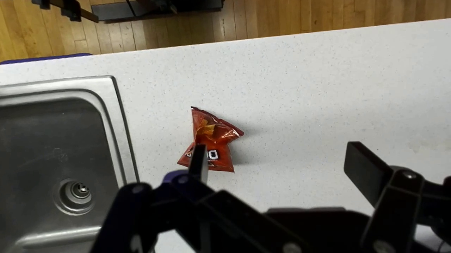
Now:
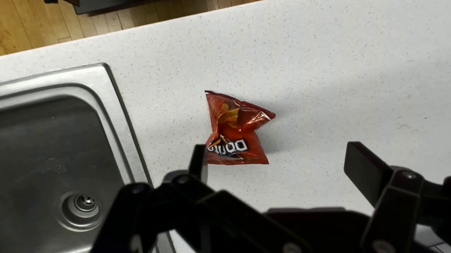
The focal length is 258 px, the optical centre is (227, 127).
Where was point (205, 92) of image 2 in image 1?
[191, 107]
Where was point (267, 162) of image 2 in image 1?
[233, 171]
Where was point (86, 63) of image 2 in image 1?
[97, 74]
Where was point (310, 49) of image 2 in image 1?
[281, 82]
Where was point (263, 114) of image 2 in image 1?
[234, 131]
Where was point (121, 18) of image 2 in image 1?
[134, 28]
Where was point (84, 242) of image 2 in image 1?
[75, 225]
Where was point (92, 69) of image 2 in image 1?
[102, 79]
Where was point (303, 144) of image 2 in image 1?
[270, 159]
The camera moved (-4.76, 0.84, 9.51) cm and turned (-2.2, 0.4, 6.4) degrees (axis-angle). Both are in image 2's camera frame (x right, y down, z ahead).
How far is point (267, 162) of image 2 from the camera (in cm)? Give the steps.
Match in image 1: (233, 171)
Lens distortion: small
Without the rotation = (233, 171) rotated by (2.2, -0.4, -6.4) degrees = (235, 160)
Parallax in x = 235 - 267 = -32 px
Pixels from centre = 235 - 227 = 8 px
Depth = (focal length * move right - pixels from centre * move ahead) / parallax = (258 * (-4.76) - 8 * 9.51) / (-32) = (-1228.08 - 76.08) / (-32) = -1304.16 / (-32) = 40.8 cm
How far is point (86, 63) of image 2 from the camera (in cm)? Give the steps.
Match in image 1: (97, 74)
Lens distortion: small
Without the rotation = (97, 74) rotated by (2.2, -0.4, -6.4) degrees = (88, 79)
Parallax in y = 79 - 63 = 16 px
Pixels from centre = 79 - 127 = -48 px
Depth = (focal length * move down - pixels from centre * move ahead) / parallax = (258 * 0.84 - (-48) * 9.51) / 16 = (216.72 - (-456.48)) / 16 = 673.2 / 16 = 42.1 cm
